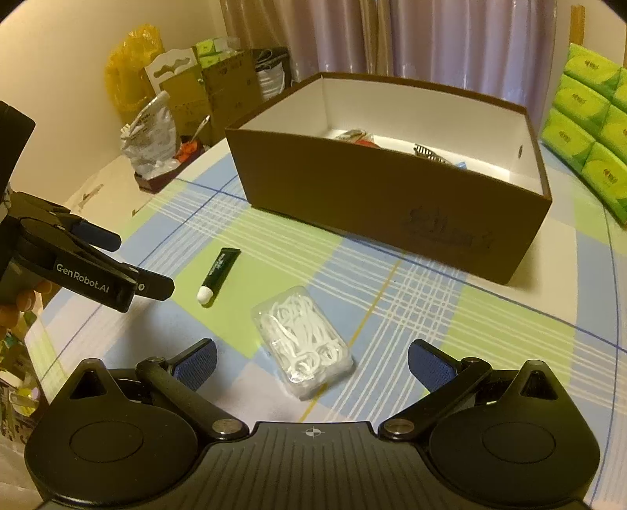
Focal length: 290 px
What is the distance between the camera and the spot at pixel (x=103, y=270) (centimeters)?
Approximately 13.3 centimeters.
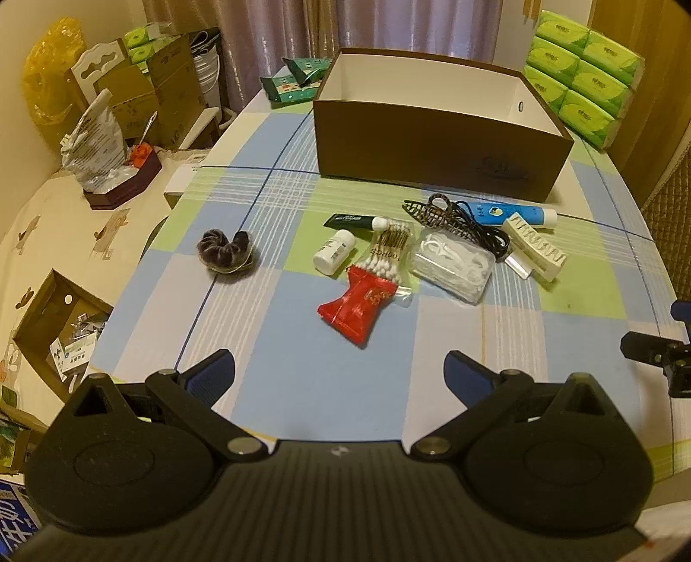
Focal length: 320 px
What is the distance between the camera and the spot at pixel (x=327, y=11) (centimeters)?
Approximately 111.0 centimeters.
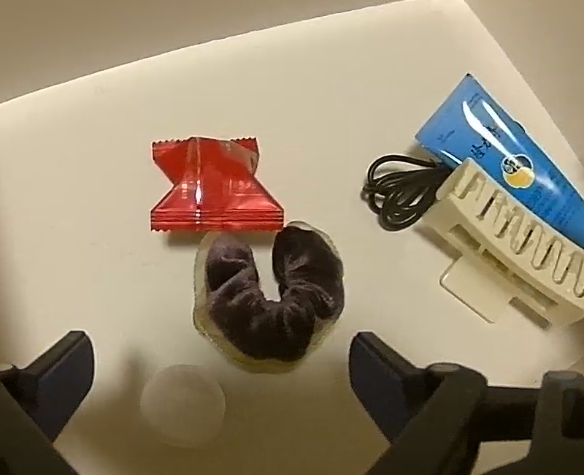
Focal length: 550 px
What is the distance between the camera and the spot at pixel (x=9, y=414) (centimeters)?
Approximately 7.7 centimeters.
